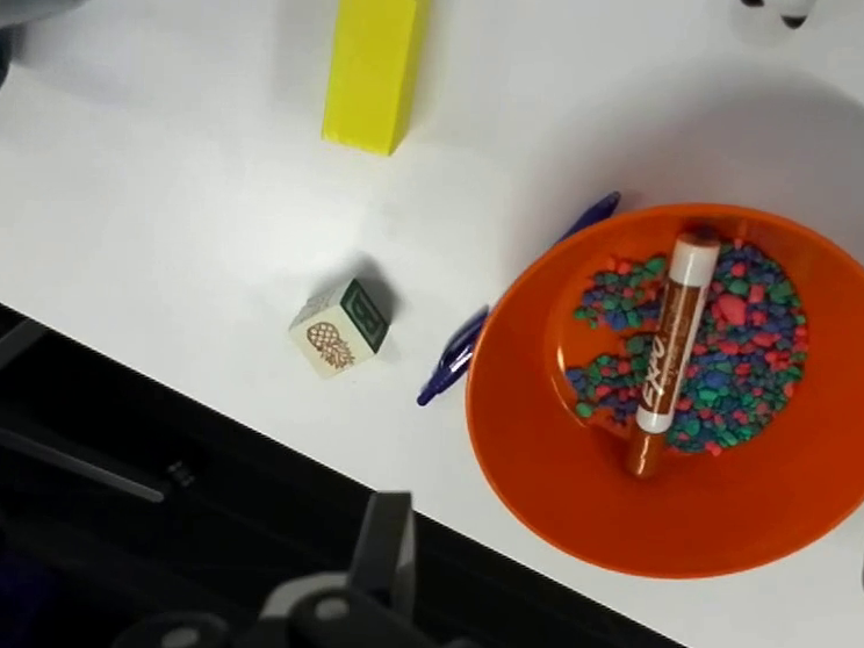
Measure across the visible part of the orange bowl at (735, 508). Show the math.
Physical size: about 16.5 cm
Opposite edges: (689, 206), (689, 576)
Apparent size = 576 - 206 = 370 px
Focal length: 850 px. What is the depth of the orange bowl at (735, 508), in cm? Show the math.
Distance from the camera = focal length * physical size / apparent size = 850 * 16.5 / 370 = 37.9 cm
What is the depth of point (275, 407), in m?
0.446
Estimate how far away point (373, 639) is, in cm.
10.5
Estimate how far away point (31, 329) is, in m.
1.205
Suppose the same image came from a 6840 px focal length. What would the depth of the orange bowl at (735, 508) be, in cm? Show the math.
Distance from the camera = focal length * physical size / apparent size = 6840 * 16.5 / 370 = 305.0 cm
